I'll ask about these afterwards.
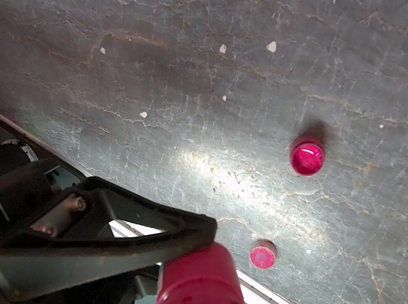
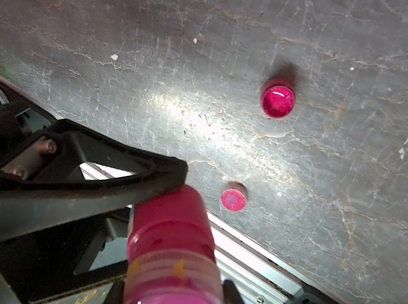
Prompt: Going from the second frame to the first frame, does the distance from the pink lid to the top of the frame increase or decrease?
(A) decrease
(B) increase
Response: B

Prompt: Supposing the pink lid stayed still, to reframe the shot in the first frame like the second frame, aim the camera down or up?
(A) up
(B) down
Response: B

